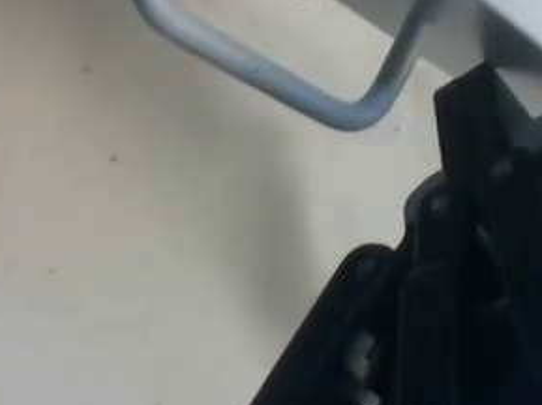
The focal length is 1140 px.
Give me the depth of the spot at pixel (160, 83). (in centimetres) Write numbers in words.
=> Fifty-five centimetres
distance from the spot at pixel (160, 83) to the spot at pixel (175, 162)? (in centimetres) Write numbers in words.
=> Four centimetres
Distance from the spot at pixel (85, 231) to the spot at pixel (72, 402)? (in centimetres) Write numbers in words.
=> Nine centimetres
